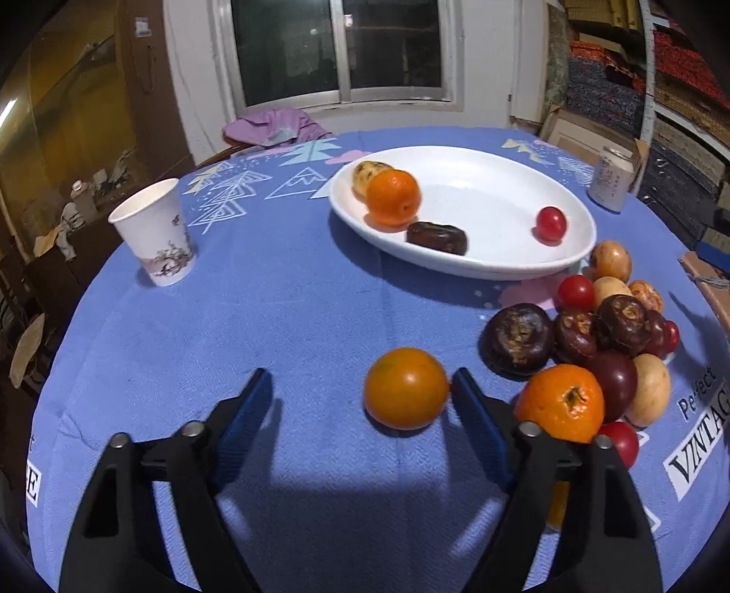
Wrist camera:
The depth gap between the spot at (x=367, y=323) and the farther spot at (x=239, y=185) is 19.5 centimetres.
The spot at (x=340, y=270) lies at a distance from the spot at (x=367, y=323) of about 5.5 centimetres.
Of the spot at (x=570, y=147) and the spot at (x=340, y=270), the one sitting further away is the spot at (x=570, y=147).
